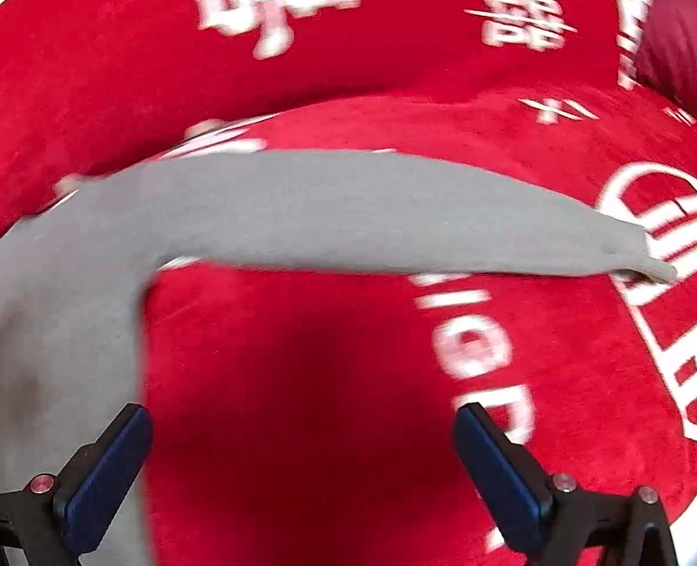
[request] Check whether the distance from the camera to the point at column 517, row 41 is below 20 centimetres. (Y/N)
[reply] N.
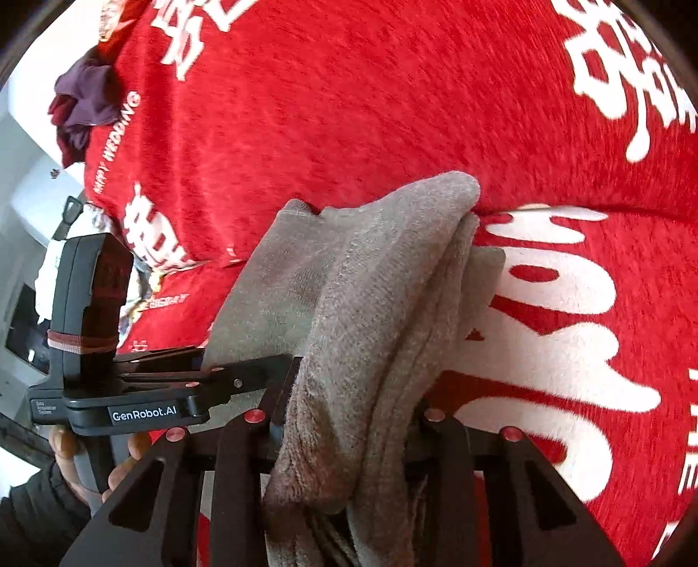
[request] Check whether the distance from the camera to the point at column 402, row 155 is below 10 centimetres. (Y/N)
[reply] N.
